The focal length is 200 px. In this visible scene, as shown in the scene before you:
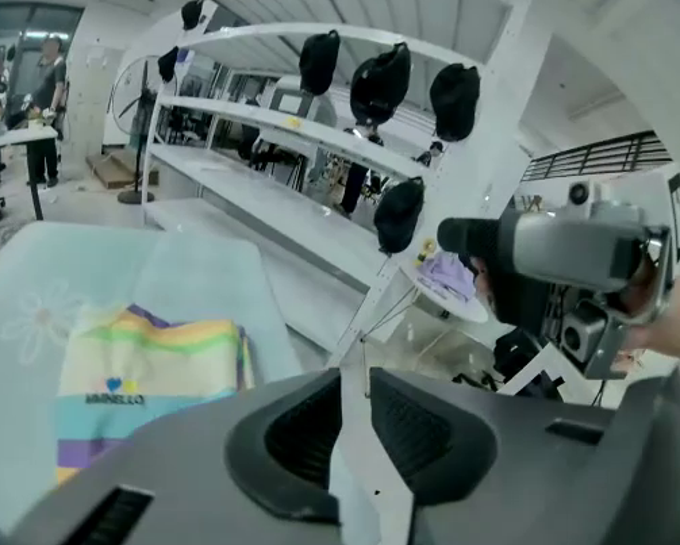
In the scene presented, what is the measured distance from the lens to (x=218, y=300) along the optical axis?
1.083 ft

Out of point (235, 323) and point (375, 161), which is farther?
point (375, 161)

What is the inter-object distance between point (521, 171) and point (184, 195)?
4384 millimetres

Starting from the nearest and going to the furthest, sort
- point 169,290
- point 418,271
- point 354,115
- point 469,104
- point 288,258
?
point 169,290, point 469,104, point 354,115, point 418,271, point 288,258

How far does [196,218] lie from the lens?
148.1cm

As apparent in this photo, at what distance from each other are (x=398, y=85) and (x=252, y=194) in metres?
0.85

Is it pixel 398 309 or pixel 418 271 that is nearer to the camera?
pixel 418 271

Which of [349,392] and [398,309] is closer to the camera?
[349,392]

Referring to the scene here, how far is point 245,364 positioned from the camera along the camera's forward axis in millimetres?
244

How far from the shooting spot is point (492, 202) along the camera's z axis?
2.44 m

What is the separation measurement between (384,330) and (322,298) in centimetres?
46.3

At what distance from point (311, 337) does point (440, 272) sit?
0.70 m

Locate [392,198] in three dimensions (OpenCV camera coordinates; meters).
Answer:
(0.160, -0.228, 0.588)

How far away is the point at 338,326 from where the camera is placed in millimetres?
1123

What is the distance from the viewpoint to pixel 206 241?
0.45 metres

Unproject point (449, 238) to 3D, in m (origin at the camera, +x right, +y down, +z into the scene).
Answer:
(0.075, -0.023, 0.127)

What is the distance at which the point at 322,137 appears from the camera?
65.4cm

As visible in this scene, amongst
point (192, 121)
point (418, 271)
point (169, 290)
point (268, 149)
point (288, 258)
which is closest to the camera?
point (169, 290)

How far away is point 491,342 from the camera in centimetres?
129.8

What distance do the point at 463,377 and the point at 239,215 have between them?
2.27 m

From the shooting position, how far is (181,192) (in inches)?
74.80

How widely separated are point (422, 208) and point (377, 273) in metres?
0.32

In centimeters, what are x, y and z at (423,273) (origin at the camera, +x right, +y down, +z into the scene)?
(37.3, 0.6, 86.3)
